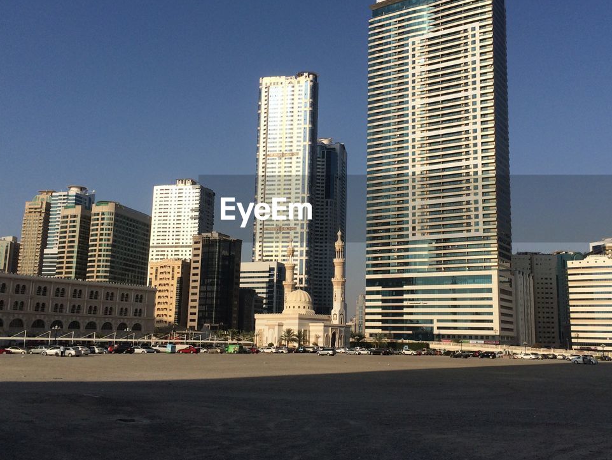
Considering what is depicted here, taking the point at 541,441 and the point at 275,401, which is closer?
the point at 541,441

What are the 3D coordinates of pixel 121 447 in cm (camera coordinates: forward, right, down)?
(1774, -515, 606)

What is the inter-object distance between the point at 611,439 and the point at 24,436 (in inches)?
730

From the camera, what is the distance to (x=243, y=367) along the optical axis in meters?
57.6

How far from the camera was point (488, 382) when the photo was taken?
151ft

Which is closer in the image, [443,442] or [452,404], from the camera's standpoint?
[443,442]

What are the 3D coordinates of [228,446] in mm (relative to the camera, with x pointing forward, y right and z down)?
(18221, -2214, 6230)

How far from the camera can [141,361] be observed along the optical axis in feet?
210

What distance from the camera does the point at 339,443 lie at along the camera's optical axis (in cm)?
1917

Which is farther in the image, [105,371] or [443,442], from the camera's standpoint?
[105,371]

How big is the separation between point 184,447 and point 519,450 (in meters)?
9.73

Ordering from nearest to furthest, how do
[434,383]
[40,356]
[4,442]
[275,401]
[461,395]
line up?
[4,442]
[275,401]
[461,395]
[434,383]
[40,356]

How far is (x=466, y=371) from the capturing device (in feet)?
208

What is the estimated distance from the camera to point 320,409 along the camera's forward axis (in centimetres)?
2691

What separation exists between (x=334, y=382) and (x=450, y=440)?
23173 millimetres

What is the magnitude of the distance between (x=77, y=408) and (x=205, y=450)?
961cm

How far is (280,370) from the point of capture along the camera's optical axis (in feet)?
181

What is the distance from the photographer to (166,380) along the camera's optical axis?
1609 inches

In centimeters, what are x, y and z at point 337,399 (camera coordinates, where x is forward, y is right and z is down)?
(3137, 158, 842)

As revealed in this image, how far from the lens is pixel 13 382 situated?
34.9 meters

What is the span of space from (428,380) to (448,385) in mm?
5787

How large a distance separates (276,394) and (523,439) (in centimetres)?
1563

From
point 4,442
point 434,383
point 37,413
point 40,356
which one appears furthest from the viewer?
point 40,356
